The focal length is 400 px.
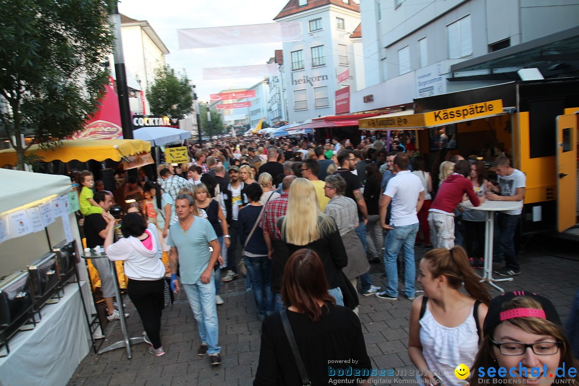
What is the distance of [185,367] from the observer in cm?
414

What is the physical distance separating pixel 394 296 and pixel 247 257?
2060 millimetres

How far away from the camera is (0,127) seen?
8633 millimetres

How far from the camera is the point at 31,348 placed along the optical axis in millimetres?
3521

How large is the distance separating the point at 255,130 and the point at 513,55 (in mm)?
32698

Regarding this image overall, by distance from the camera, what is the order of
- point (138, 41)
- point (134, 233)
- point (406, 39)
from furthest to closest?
point (138, 41)
point (406, 39)
point (134, 233)

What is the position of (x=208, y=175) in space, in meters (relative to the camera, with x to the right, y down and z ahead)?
(-1.46, -0.31, 7.15)

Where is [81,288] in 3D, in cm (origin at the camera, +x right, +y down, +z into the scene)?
(-250, 115, 480)

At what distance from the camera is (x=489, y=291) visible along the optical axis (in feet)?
17.3

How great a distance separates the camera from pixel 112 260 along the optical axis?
4312 mm

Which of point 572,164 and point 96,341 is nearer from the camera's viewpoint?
point 96,341

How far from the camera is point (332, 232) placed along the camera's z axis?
3.61 m

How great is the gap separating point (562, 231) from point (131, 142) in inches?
323

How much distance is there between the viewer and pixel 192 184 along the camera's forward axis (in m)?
8.11

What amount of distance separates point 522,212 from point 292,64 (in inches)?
1658

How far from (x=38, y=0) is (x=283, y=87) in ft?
174

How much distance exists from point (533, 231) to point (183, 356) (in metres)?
5.63

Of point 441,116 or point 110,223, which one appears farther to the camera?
point 441,116

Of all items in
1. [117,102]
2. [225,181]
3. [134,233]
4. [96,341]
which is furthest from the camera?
[117,102]

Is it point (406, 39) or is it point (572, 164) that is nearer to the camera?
point (572, 164)

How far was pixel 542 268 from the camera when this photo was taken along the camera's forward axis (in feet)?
19.7

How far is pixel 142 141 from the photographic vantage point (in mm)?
9258

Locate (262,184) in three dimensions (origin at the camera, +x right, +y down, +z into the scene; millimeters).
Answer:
(-361, -113, 5430)
